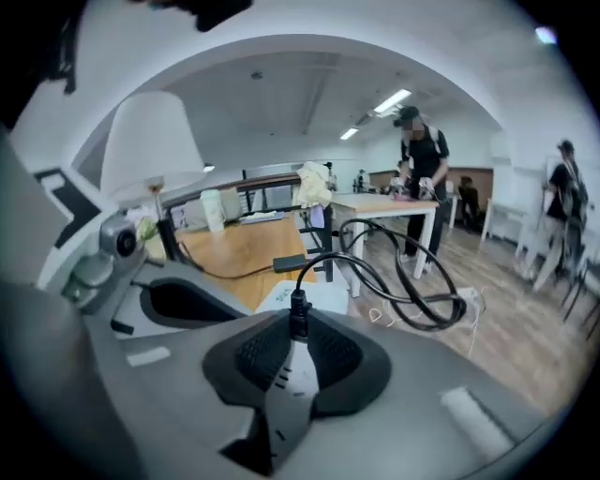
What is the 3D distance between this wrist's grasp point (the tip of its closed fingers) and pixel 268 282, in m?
0.13

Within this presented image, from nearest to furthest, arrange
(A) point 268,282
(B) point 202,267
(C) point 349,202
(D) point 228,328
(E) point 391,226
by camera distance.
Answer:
(D) point 228,328
(A) point 268,282
(B) point 202,267
(C) point 349,202
(E) point 391,226

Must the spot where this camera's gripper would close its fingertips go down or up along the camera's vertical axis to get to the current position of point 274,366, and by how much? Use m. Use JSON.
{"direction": "down", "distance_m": 0.033}

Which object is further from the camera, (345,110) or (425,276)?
(345,110)

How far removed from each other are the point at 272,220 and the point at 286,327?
0.61 m

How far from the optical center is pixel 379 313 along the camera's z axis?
0.89 m

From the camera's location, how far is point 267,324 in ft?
0.26

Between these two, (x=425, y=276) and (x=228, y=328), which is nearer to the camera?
(x=228, y=328)

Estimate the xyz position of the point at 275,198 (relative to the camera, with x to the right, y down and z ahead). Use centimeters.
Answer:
(-88.9, -141.1, 466.2)

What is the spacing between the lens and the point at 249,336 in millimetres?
64

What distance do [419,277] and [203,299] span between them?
165.3 cm

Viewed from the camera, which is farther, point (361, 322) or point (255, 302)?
point (255, 302)

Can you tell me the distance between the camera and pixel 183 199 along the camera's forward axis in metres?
0.80

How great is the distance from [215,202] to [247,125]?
15.800ft

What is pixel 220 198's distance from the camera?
0.60 meters

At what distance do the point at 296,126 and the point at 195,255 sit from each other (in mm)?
5651

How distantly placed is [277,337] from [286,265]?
6.39 inches

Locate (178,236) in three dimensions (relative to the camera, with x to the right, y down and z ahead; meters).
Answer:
(-0.656, -0.017, 0.620)

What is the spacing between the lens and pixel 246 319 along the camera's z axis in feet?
0.28

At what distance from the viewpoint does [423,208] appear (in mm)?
878

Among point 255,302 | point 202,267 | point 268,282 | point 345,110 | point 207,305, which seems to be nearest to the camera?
point 207,305

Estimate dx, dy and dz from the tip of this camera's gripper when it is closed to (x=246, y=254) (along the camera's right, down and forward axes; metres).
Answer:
(-0.132, -0.016, 0.235)

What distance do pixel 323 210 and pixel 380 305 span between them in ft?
2.76

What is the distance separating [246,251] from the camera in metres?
0.36

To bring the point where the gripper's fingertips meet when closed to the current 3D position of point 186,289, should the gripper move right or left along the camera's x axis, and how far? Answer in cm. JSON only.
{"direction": "left", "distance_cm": 8.8}

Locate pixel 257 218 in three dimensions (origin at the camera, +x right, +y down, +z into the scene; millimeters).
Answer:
(-225, -107, 704)

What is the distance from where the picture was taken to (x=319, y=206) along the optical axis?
916mm
